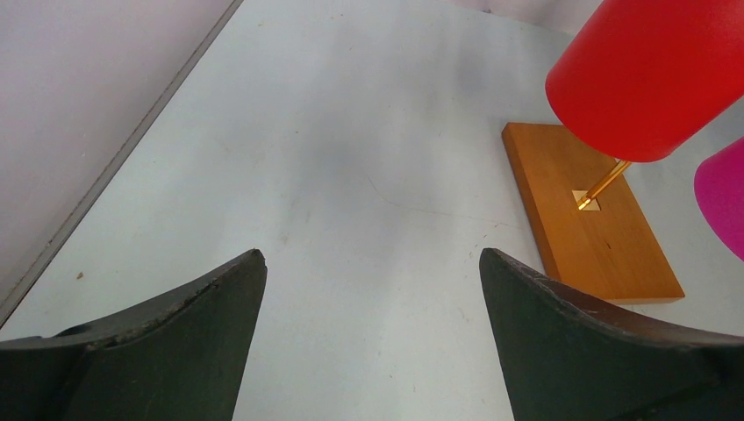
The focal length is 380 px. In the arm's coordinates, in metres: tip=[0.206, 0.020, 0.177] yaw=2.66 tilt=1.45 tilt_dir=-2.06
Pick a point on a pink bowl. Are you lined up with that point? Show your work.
Pink bowl: pixel (719, 175)
Where the gripper would land if it went straight down: (343, 352)
Error right in the picture ≈ 0.173 m
Error up in the picture ≈ 0.049 m
Picture right, in the arm's axes = (cos(yaw), sin(yaw)) = (cos(2.66), sin(2.66)) = (-0.886, 0.463)
Picture up, in the arm's axes = (-sin(yaw), cos(yaw)) = (-0.463, -0.886)
Move = error right × picture right + error up × picture up = 0.173 × (-0.886, 0.463) + 0.049 × (-0.463, -0.886) = (-0.176, 0.037) m
Target = tip + move = (0.206, 0.020) + (-0.176, 0.037) = (0.030, 0.057) m
Length of the move = √((-0.176)² + 0.037²) = 0.180 m
Lined up (within 0.02 m)? 0.180 ≥ 0.02, so no
